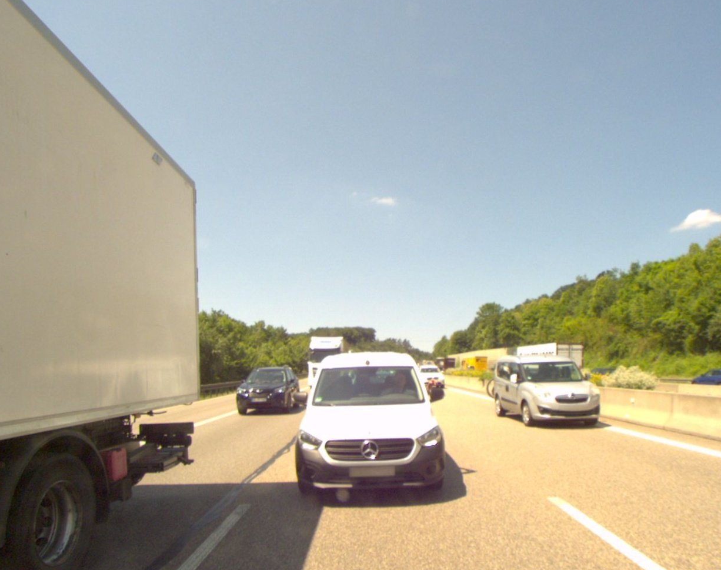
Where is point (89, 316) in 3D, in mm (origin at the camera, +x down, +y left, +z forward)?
(281, 2143, 4255)

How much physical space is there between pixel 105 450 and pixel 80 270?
272cm

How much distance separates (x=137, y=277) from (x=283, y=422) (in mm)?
12087

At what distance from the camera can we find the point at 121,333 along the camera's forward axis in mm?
4752

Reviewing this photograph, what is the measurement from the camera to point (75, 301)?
160 inches

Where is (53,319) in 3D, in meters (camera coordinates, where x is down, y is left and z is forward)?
(0.27, 2.14, 3.76)

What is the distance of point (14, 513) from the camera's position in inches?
125

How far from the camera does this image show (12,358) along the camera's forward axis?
3.29m

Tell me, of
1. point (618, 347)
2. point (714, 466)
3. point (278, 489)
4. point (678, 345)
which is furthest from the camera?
point (618, 347)

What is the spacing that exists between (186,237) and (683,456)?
29.1ft

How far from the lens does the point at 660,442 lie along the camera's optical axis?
10.7 metres

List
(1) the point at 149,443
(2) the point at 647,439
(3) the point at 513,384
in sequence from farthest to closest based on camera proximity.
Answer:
(3) the point at 513,384, (2) the point at 647,439, (1) the point at 149,443

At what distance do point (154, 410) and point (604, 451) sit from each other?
814 cm

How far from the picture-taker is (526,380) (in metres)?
16.0

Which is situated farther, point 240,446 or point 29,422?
point 240,446

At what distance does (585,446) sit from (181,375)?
8.10 metres

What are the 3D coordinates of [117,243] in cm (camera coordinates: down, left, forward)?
(-31, 213, 484)

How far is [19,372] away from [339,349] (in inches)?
1458

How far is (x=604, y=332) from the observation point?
78.8m

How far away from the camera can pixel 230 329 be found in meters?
63.8

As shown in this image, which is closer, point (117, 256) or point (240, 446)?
point (117, 256)

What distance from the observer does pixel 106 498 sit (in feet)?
14.3
